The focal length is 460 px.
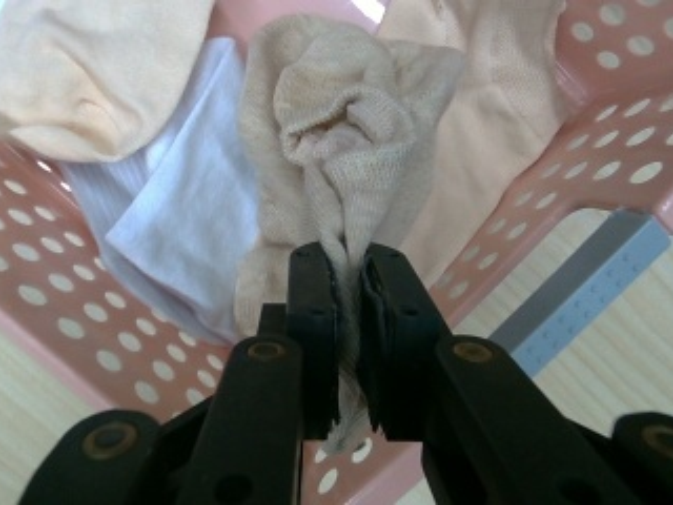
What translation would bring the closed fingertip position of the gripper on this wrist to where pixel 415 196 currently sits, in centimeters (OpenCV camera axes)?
(2.5, -2.5, 3.8)

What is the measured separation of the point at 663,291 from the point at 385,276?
0.195 m

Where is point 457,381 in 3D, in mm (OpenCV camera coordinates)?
(17, 18, 65)

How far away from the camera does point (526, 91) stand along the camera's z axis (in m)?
0.191

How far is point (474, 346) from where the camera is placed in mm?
75

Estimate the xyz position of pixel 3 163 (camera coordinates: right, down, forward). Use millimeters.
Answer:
(-137, -37, 177)

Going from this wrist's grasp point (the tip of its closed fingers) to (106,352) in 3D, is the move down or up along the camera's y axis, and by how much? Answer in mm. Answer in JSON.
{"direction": "down", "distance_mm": 25}

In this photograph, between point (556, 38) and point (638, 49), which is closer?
point (638, 49)

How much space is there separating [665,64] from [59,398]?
281 millimetres

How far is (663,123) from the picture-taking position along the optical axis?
151 millimetres

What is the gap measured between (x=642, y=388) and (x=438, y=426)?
0.684 feet

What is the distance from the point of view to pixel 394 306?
81 millimetres

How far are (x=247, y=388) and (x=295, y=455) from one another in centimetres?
1.4

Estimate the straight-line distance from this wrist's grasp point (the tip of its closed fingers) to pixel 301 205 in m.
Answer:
0.049

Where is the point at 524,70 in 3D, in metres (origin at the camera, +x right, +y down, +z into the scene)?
(0.075, -0.072, 0.187)

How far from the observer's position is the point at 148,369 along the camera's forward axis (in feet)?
0.483

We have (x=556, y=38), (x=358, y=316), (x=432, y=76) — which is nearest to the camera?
(x=358, y=316)

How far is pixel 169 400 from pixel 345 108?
10.6cm

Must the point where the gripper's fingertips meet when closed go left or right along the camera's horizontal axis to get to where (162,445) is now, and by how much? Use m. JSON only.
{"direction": "left", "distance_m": 0.023}

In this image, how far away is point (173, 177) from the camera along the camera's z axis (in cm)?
16.3

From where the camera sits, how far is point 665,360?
230 mm

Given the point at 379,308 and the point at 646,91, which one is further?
the point at 646,91

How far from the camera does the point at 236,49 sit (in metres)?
0.181

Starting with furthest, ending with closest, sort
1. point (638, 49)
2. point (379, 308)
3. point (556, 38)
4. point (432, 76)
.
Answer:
point (556, 38), point (638, 49), point (432, 76), point (379, 308)

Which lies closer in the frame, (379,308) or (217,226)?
(379,308)

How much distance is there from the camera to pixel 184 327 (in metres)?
0.184

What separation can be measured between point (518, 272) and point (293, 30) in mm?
113
